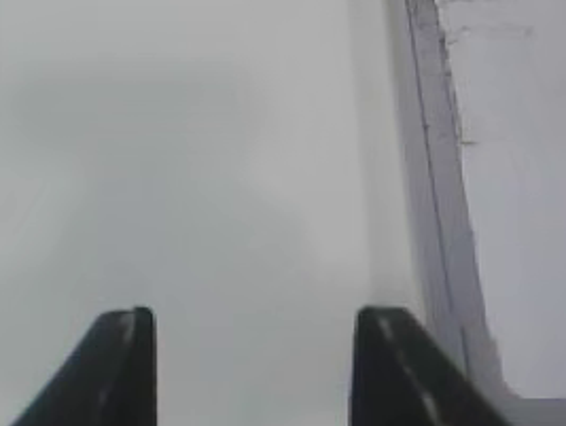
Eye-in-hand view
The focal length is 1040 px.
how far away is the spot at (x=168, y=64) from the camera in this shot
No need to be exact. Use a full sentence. Looking through the camera, the spot at (x=168, y=64) is about 41 centimeters away.
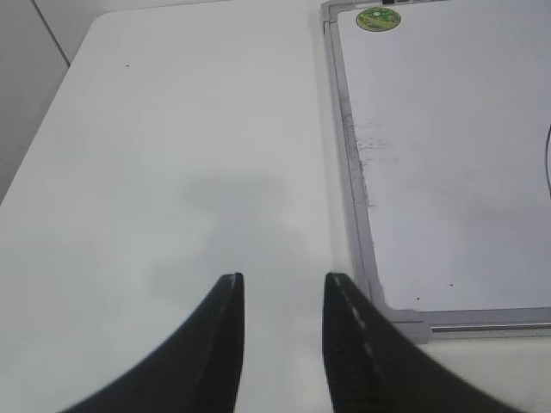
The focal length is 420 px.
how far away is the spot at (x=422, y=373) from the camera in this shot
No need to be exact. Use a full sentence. Looking through the camera, the spot at (x=422, y=373) is about 7 centimeters away.
